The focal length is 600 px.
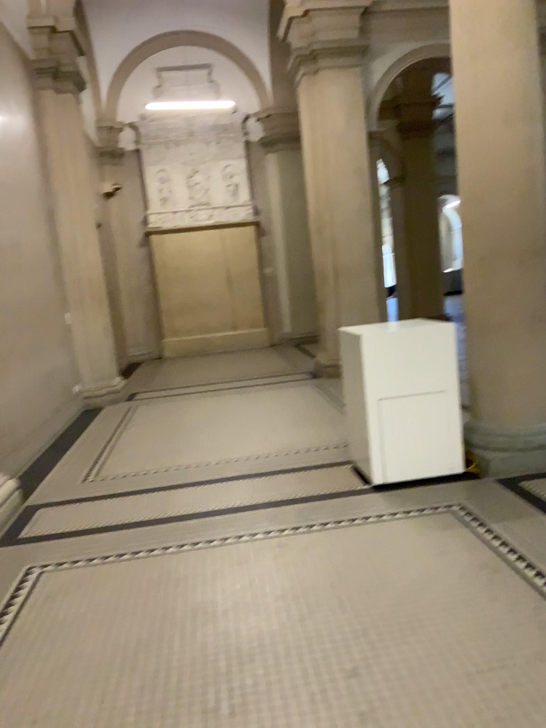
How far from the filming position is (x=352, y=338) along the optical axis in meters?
3.83

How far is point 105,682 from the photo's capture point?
2.20m

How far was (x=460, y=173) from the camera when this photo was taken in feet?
12.7

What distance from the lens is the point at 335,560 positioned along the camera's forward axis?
9.70ft

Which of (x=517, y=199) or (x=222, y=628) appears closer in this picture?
(x=222, y=628)

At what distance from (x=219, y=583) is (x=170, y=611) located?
29 centimetres

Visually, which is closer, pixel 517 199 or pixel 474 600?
pixel 474 600

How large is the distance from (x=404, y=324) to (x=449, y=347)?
0.32 metres

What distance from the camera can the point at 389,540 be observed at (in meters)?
3.11

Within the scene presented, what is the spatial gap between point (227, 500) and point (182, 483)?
0.53m

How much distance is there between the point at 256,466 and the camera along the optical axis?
4520 mm

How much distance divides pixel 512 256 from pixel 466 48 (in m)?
1.31

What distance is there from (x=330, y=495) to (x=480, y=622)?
158 centimetres

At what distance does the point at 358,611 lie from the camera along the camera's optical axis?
8.16 ft

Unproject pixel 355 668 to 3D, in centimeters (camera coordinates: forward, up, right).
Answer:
(214, -109, 29)

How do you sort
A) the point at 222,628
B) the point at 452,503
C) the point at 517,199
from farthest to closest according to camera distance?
the point at 517,199 → the point at 452,503 → the point at 222,628

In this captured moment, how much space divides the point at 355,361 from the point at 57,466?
8.79 feet

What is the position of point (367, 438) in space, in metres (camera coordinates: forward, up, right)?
(3.85, -0.48, 0.59)

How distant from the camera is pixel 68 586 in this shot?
118 inches

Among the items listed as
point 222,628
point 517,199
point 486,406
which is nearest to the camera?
point 222,628

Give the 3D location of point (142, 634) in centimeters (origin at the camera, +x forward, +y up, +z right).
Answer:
(250, -112, -54)

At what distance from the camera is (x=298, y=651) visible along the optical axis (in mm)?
2270
